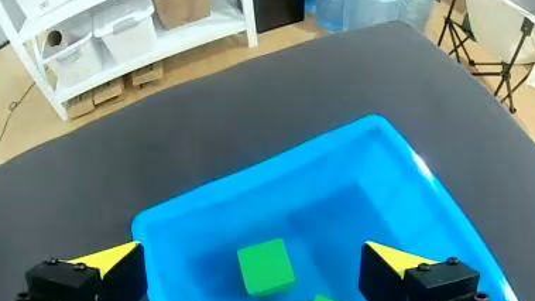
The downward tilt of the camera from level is 54°.
